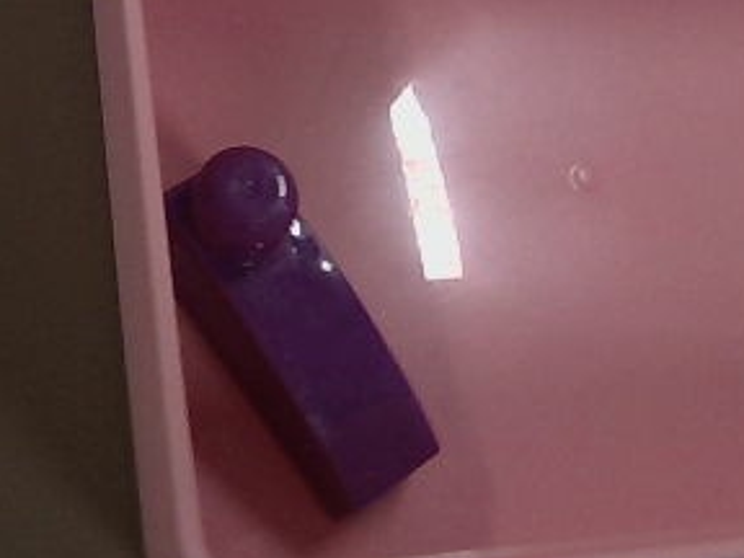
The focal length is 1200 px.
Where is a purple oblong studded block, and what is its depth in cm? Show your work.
Position in the image: (267, 295)
Edge pixels: (198, 173), (380, 495)
Apparent size = √((380 - 198)² + (495 - 173)²) = 370 px
Actual size ≈ 9.5 cm
Depth = focal length × actual size / apparent size = 1200 × 9.5 / 370 = 30.8 cm
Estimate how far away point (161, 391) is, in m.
0.230
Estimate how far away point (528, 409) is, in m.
0.348
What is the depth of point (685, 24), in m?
0.421
